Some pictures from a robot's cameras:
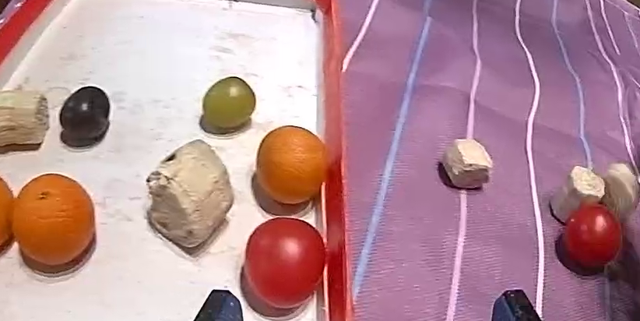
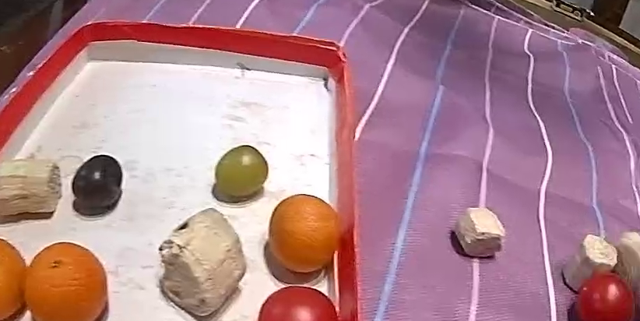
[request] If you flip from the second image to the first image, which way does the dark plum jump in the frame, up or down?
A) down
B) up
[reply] B
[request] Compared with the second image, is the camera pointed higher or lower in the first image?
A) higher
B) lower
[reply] B
